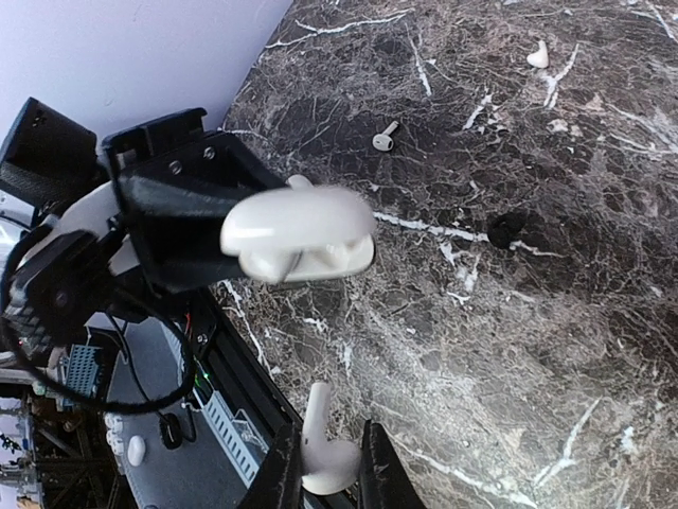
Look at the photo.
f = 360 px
z offset the point at x=117, y=95 from the point at x=92, y=30: 7.7 cm
the point at x=131, y=425 → the point at x=149, y=428 length: 9.6 cm
viewer distance to the point at x=483, y=339: 23.3 cm
the point at x=622, y=176 distance to camera: 18.5 cm
measured distance the point at x=92, y=30 to the point at x=622, y=176: 66.3 cm
distance camera to the point at x=131, y=425: 57.6 cm
the point at x=527, y=207 depth from viewpoint: 23.0 cm
camera-to-point at x=149, y=428 distance: 52.2 cm
